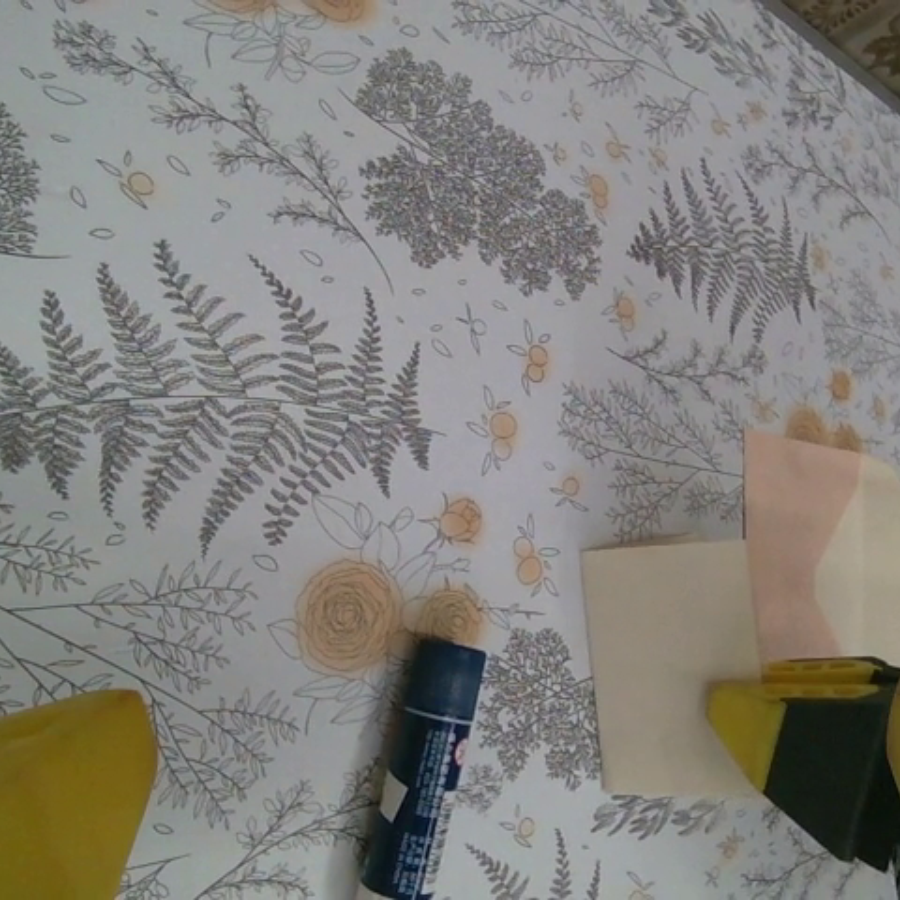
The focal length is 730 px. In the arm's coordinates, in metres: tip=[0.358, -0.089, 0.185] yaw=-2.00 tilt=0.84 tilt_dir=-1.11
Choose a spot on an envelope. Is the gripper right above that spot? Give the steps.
Envelope: at (814, 535)
Spot straight below the gripper: (204, 635)
Gap right in the image ≈ 0.332 m
Gap up in the image ≈ 0.039 m
Image right, in the arm's axes = (cos(yaw), sin(yaw)) = (cos(-2.00), sin(-2.00)) = (-0.416, -0.909)
Image up, in the arm's axes = (-sin(yaw), cos(yaw)) = (0.909, -0.416)
Move = gap right × image right + gap up × image up = 0.332 × (-0.416, -0.909) + 0.039 × (0.909, -0.416) = (-0.103, -0.318) m
Goal = tip + move = (0.358, -0.089) + (-0.103, -0.318) = (0.255, -0.407) m
Length of the move = √((-0.103)² + (-0.318)²) = 0.334 m
Lined up (within 0.02 m)? 0.334 ≥ 0.02, so no
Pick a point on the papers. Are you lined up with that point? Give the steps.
Papers: at (668, 647)
Spot straight below the gripper: (204, 635)
Gap right in the image ≈ 0.187 m
Gap up in the image ≈ -0.014 m
Image right, in the arm's axes = (cos(yaw), sin(yaw)) = (cos(-2.00), sin(-2.00)) = (-0.416, -0.909)
Image up, in the arm's axes = (-sin(yaw), cos(yaw)) = (0.909, -0.416)
Move = gap right × image right + gap up × image up = 0.187 × (-0.416, -0.909) + (-0.014) × (0.909, -0.416) = (-0.091, -0.164) m
Goal = tip + move = (0.358, -0.089) + (-0.091, -0.164) = (0.267, -0.253) m
Length of the move = √((-0.091)² + (-0.164)²) = 0.188 m
Lined up (within 0.02 m)? 0.188 ≥ 0.02, so no
